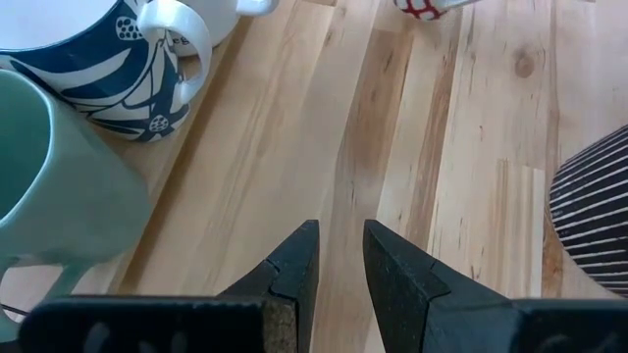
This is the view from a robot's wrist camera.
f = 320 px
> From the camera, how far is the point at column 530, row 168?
27.2 centimetres
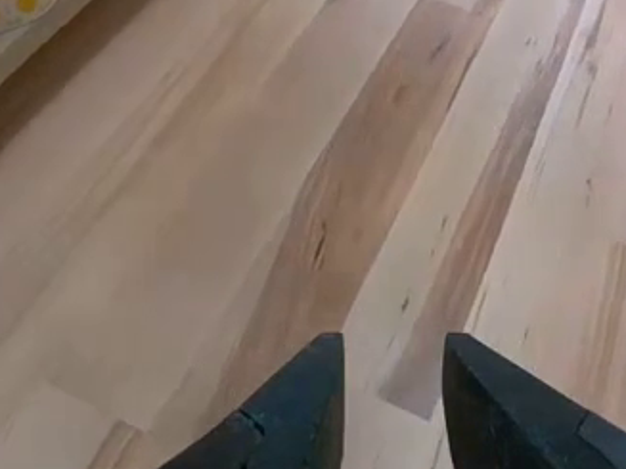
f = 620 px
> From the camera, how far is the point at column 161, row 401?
22.3 centimetres
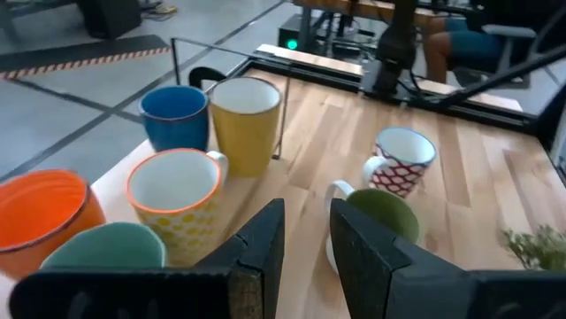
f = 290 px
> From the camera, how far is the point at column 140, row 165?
27.5 centimetres
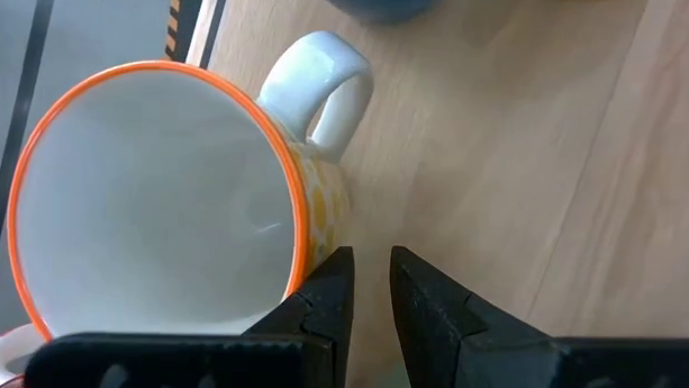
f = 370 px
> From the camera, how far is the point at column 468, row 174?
17.2 centimetres
